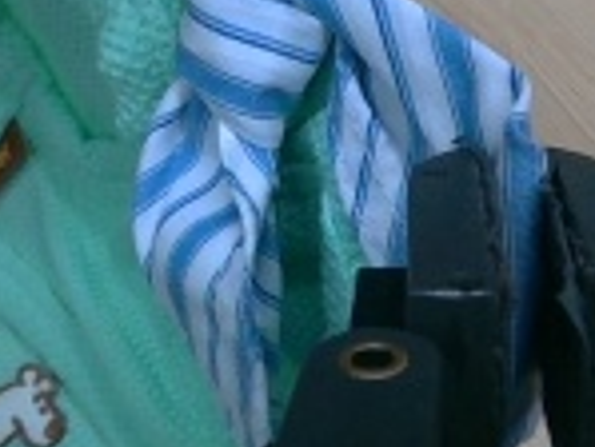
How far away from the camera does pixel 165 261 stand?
0.101 metres

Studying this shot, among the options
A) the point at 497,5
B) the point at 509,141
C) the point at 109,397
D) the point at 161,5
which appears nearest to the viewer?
the point at 509,141

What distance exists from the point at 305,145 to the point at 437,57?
19 millimetres

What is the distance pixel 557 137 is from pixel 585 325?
207mm

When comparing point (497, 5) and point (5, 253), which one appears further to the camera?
point (497, 5)

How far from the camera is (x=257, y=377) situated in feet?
0.319

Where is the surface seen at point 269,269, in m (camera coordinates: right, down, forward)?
(-0.003, 0.005, 0.100)

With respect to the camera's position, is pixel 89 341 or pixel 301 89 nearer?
pixel 301 89

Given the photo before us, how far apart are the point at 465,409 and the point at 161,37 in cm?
8.7

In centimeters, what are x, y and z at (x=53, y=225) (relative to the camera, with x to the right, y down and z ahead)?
(-6.1, 0.0, 23.4)

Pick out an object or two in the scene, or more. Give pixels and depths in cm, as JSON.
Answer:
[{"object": "striped cloth", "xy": [253, 65], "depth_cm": 9.6}]

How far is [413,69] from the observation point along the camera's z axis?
0.295ft

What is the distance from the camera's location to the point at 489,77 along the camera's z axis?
86 mm

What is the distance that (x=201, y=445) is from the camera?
0.723ft

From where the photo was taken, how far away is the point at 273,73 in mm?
96

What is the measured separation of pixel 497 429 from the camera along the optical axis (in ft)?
0.245

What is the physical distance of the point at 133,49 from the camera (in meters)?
0.141

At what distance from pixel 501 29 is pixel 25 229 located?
0.524 feet
